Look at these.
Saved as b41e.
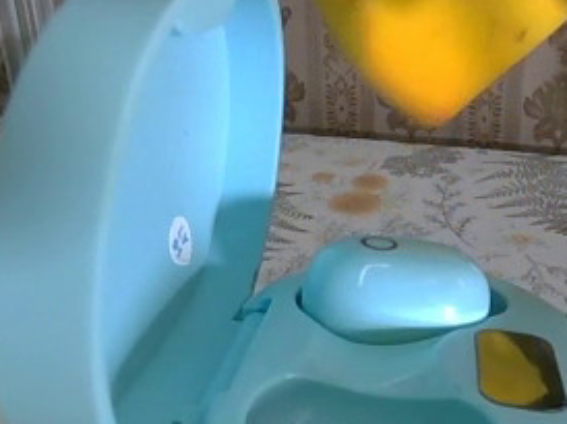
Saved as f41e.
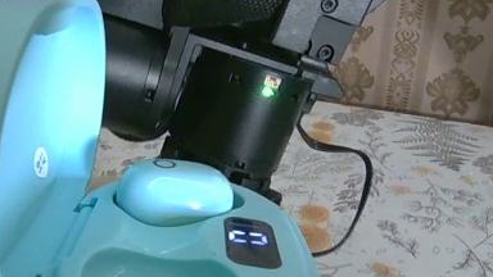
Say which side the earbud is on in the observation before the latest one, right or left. right
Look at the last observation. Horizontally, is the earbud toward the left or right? left
